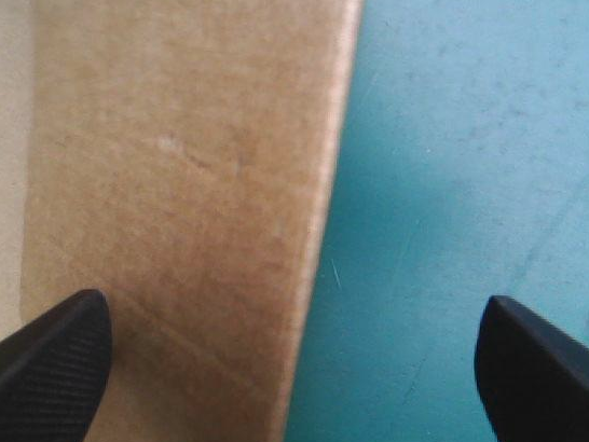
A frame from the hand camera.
Question: delta depth the point at (19, 297) vs the point at (278, 374) (cm)?
Answer: 12.3 cm

Question: delta depth the point at (482, 19) vs the point at (159, 206) (cm)?
Answer: 7.1 cm

Question: Estimate depth: the point at (583, 303). (Unit: cm)
Answer: 19.9 cm

Question: Say the depth of the point at (559, 159). (Unit: cm)
Answer: 19.0 cm

